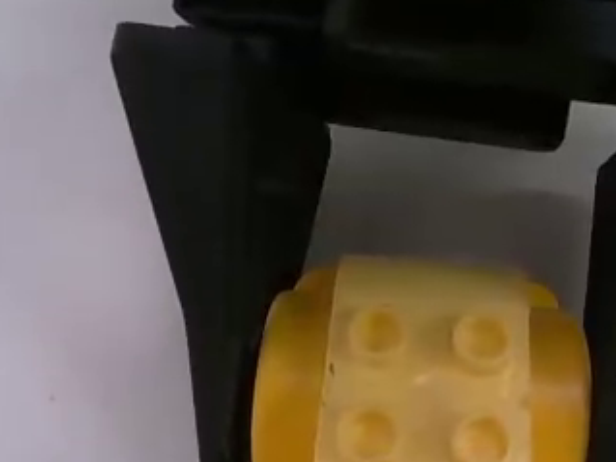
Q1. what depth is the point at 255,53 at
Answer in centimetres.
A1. Around 11.0 centimetres

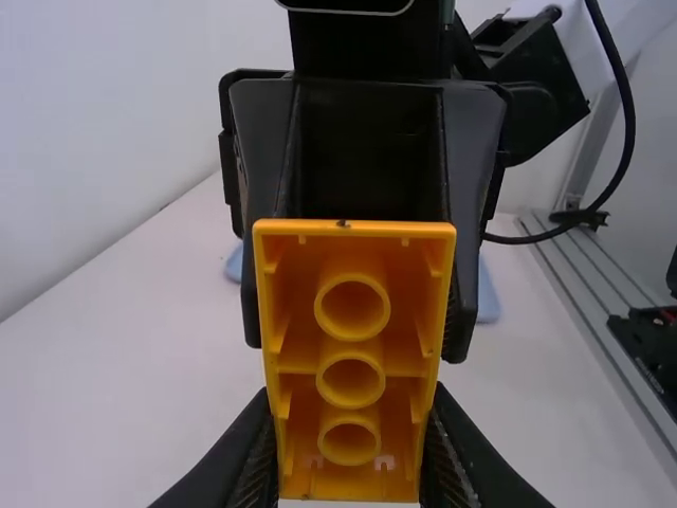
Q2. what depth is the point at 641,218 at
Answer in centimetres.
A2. Around 68.9 centimetres

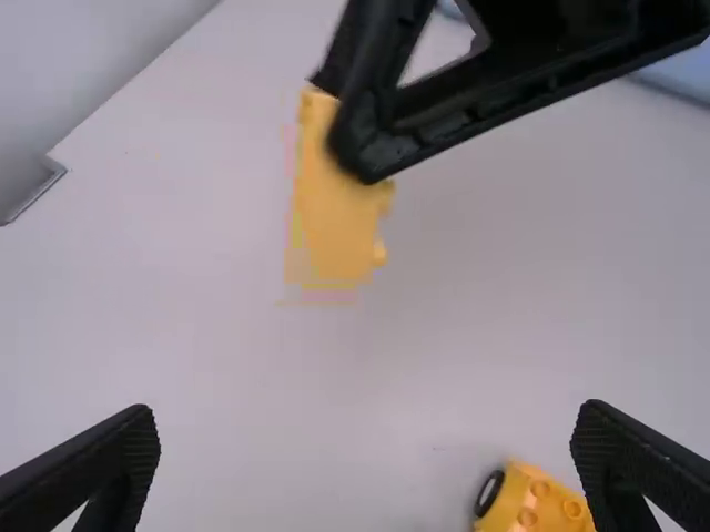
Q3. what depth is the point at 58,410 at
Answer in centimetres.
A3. Around 26.6 centimetres

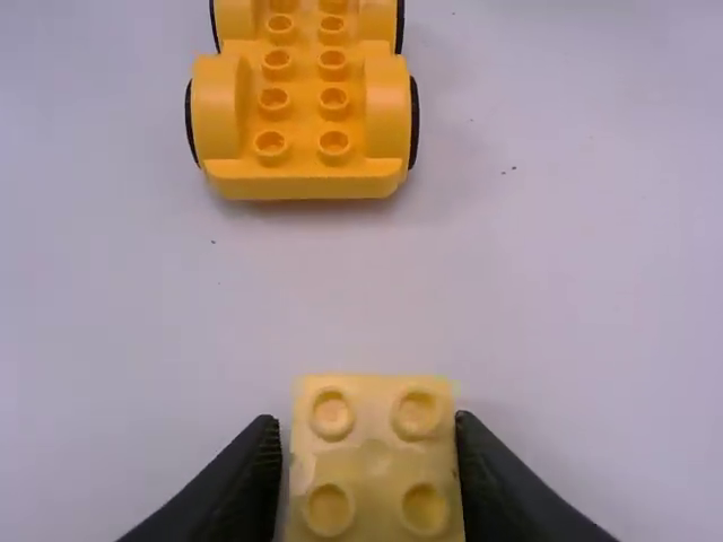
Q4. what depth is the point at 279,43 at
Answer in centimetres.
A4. Around 13.2 centimetres

